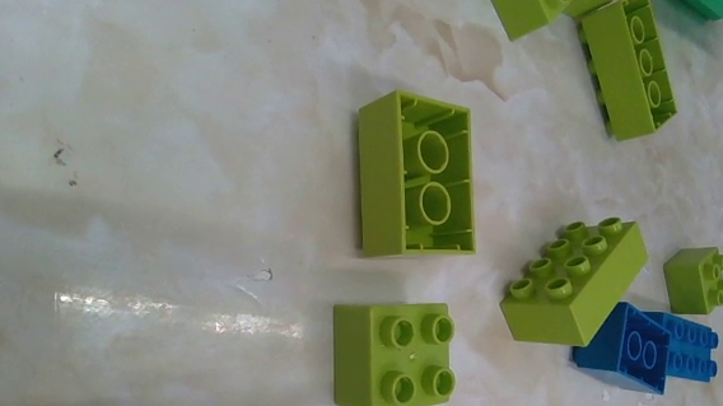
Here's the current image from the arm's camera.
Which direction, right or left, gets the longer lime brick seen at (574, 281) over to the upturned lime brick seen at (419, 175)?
left
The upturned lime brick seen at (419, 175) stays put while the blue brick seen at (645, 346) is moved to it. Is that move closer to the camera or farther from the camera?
closer
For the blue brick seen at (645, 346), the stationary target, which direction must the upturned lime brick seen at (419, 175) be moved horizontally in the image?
right
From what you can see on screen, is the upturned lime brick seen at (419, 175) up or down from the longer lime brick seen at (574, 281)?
up
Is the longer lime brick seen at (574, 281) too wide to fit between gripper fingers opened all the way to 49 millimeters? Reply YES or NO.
NO.
